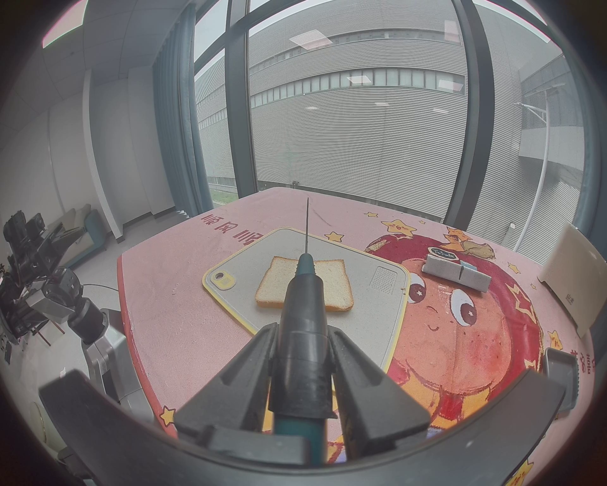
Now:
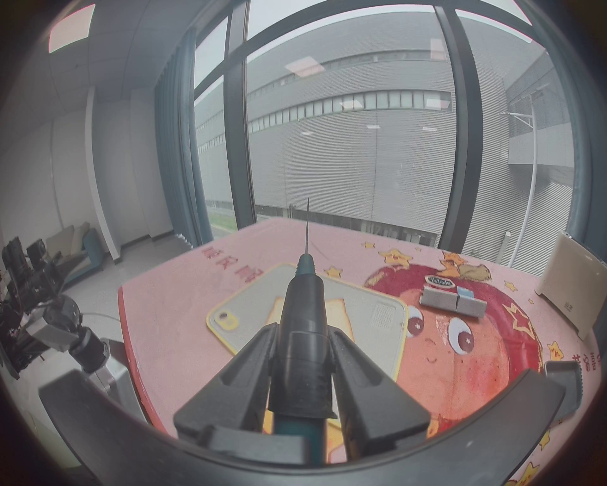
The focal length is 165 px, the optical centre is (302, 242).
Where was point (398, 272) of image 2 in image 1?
[401, 241]
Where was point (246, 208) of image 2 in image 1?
[249, 183]
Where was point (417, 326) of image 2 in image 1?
[419, 293]
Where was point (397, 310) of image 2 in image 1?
[398, 276]
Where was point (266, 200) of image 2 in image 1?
[269, 176]
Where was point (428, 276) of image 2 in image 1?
[431, 247]
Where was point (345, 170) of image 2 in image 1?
[350, 146]
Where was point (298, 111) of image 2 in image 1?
[303, 86]
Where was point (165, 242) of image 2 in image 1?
[167, 218]
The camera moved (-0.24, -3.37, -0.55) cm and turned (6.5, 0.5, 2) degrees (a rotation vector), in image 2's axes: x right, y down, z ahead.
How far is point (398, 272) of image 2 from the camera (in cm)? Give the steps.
In image 1: (401, 241)
Lens distortion: too large to triangulate
Depth: about 31.1 cm
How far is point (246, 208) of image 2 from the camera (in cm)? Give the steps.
In image 1: (249, 183)
Lens distortion: small
Without the rotation = (249, 183) rotated by (-6.5, -0.5, -2) degrees = (248, 205)
Shift in y = 205 - 208 = -3 px, too small to triangulate
Depth: about 138.8 cm
